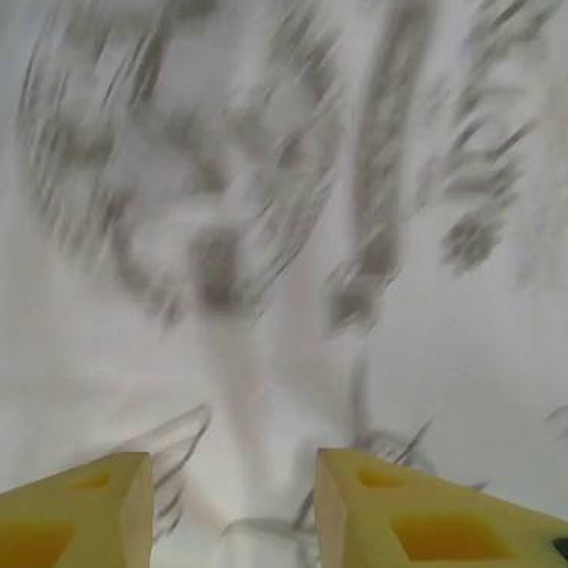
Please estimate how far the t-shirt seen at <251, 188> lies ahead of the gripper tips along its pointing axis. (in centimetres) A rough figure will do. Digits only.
13

